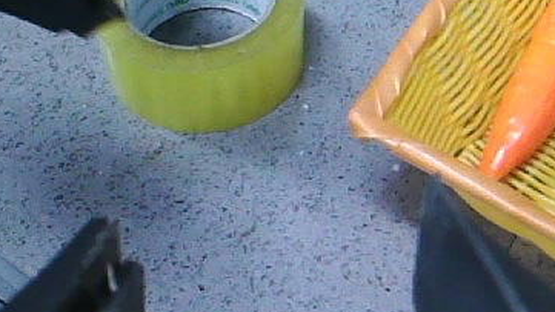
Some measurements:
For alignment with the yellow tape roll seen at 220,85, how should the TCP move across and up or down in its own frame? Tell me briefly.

Move 2.3cm left and 6.9cm down.

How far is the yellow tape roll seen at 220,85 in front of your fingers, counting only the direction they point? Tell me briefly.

23.9cm from the fingertips.

